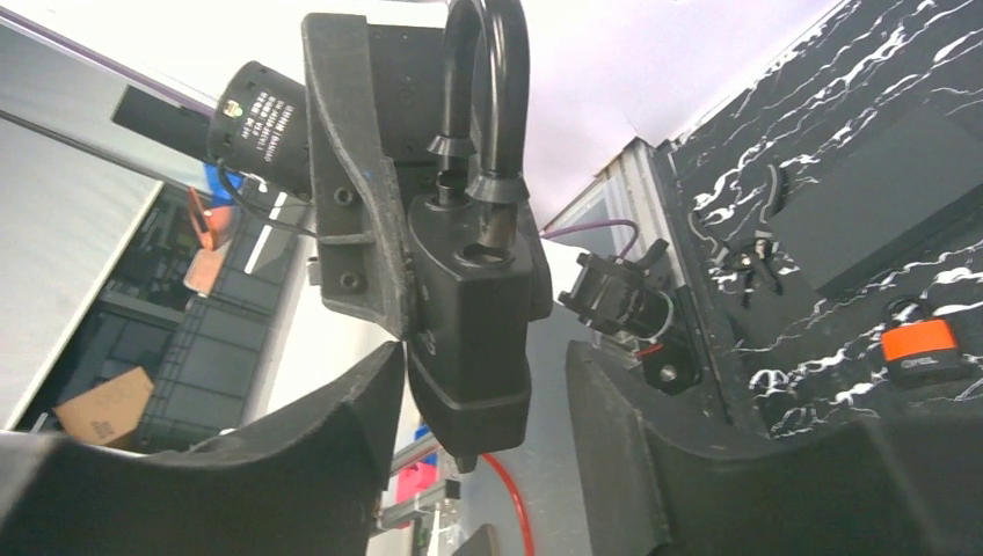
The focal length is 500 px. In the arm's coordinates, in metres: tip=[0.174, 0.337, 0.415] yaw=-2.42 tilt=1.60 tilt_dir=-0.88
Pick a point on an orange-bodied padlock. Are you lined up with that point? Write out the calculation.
Orange-bodied padlock: pixel (919, 346)
Going straight down, the gripper lands at: (970, 553)
Offset right in the picture ≈ 0.050 m (as if seen from straight overhead; perspective puts the point's pixel left of the landing spot)
Offset up in the picture ≈ 0.126 m
Picture right, in the arm's axes = (cos(yaw), sin(yaw)) = (cos(-2.42), sin(-2.42)) = (-0.751, -0.661)
Picture up, in the arm's axes = (-sin(yaw), cos(yaw)) = (0.661, -0.751)
Move = offset right · picture right + offset up · picture up = 0.050 · (-0.751, -0.661) + 0.126 · (0.661, -0.751) = (0.046, -0.128) m
Target = tip + move = (0.174, 0.337) + (0.046, -0.128) = (0.220, 0.209) m
Length of the move = √(0.046² + (-0.128)²) = 0.136 m
Lined up (within 0.02 m)? 0.136 ≥ 0.02, so no
